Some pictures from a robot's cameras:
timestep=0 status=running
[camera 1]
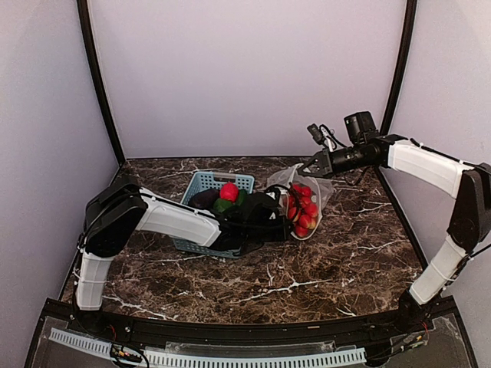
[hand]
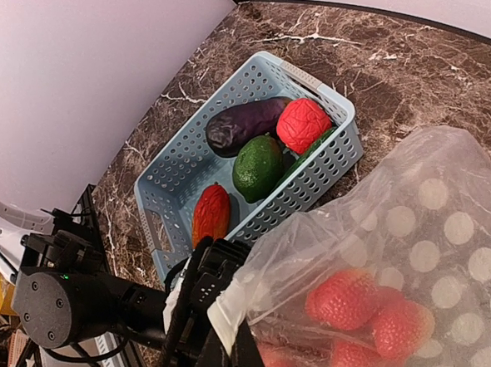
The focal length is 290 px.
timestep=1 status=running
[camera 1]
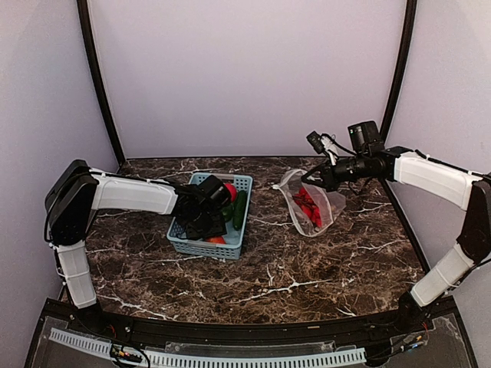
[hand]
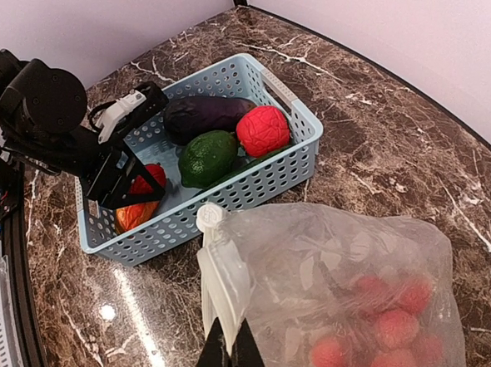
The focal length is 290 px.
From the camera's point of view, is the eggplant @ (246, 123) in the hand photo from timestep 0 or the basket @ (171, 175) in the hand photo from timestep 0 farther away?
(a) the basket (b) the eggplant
(a)
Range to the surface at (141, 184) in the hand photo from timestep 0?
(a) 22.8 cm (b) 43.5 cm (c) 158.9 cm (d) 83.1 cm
(b)
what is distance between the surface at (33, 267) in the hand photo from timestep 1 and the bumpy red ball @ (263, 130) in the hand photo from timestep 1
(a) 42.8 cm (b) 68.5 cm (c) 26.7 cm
(a)
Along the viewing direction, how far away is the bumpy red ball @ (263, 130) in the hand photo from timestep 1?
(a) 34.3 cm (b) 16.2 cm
(a)
